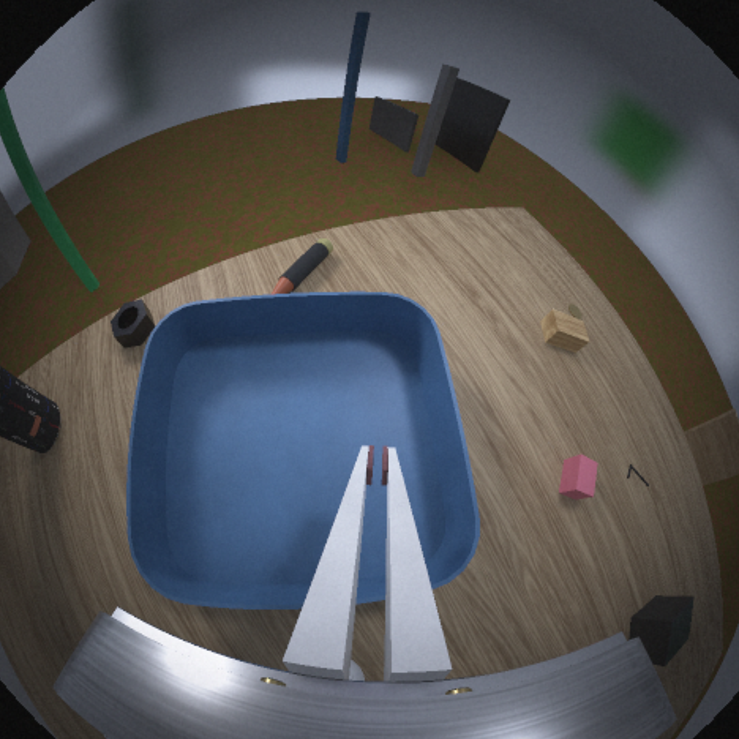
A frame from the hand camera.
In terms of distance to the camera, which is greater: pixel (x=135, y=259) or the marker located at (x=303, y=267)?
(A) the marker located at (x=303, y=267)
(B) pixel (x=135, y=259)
(B)

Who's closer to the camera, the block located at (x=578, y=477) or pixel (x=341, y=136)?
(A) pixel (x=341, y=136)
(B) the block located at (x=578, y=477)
(B)

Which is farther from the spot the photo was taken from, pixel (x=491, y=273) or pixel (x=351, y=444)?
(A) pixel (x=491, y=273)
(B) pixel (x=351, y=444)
(A)

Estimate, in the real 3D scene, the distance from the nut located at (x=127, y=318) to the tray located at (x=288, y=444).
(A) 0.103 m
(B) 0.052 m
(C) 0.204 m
(C)

